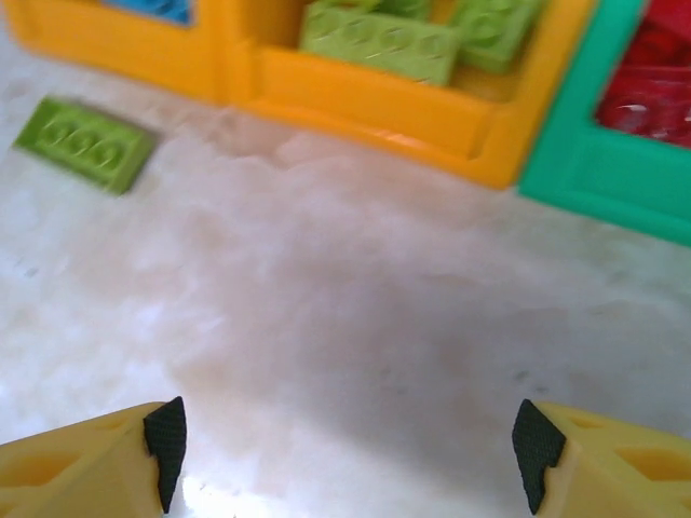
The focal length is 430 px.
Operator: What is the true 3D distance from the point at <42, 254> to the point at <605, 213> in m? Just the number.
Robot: 0.245
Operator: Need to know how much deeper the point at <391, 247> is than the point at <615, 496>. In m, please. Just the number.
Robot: 0.119
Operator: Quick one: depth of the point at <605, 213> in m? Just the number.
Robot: 0.141
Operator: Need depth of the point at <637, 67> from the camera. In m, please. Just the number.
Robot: 0.152
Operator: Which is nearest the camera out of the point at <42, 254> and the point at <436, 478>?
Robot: point at <436, 478>
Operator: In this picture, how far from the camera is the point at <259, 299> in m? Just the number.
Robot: 0.184
